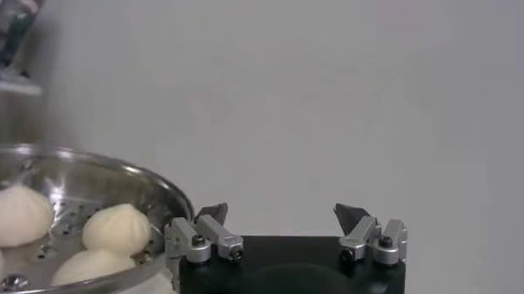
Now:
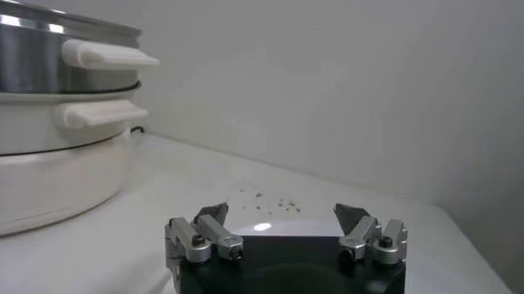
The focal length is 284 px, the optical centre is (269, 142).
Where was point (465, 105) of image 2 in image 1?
out of view
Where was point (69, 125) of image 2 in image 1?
out of view
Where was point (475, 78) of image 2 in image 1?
out of view
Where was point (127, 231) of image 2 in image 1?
out of view
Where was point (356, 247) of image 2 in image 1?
on the gripper
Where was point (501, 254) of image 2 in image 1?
out of view
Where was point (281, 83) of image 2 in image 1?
hidden
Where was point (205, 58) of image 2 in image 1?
[278, 211]
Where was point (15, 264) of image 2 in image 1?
out of view
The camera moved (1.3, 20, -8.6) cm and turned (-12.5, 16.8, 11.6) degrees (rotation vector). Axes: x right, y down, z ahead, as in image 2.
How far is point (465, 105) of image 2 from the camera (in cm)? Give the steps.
Match in image 1: out of view, so can't triangulate
Depth ~ 50.2 cm
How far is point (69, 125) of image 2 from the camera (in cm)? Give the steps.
Match in image 1: out of view, so can't triangulate
Depth ~ 26.9 cm
